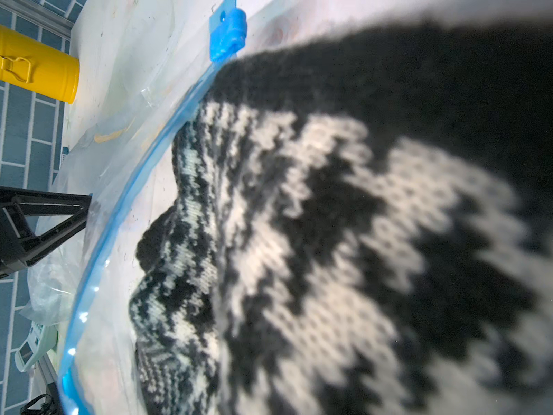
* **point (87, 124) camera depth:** 43.8 centimetres
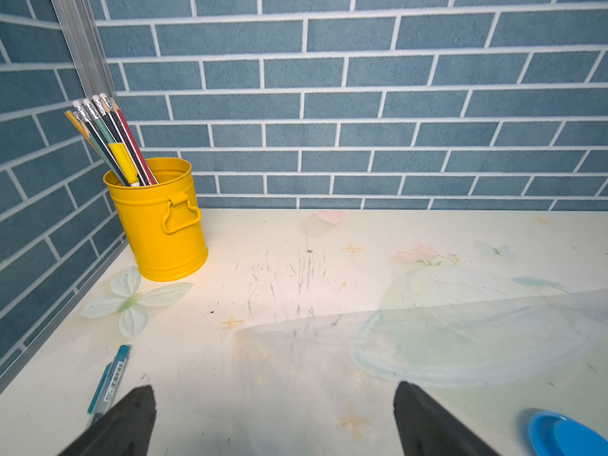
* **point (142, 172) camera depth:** 27.5 centimetres
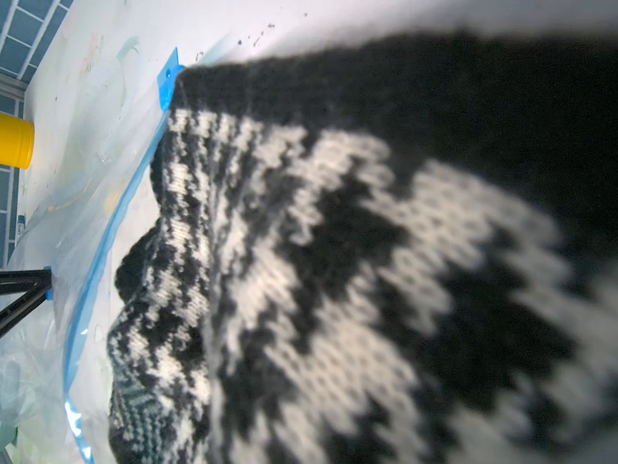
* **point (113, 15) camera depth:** 28.7 centimetres
